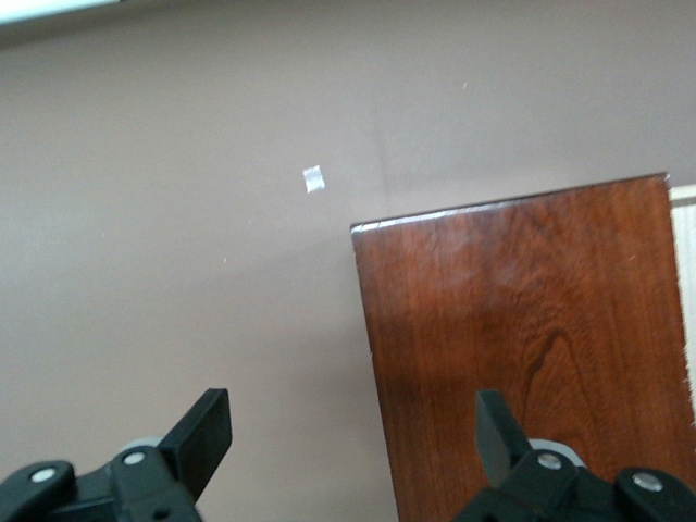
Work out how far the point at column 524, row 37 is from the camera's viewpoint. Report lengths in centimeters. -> Maybe 52.0 cm.
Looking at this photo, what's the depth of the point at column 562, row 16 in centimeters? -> Approximately 51.4 cm.
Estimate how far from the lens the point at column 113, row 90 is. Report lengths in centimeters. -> Looks like 57.7 cm.
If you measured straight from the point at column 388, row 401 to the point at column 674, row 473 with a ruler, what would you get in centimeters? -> roughly 24.0 cm
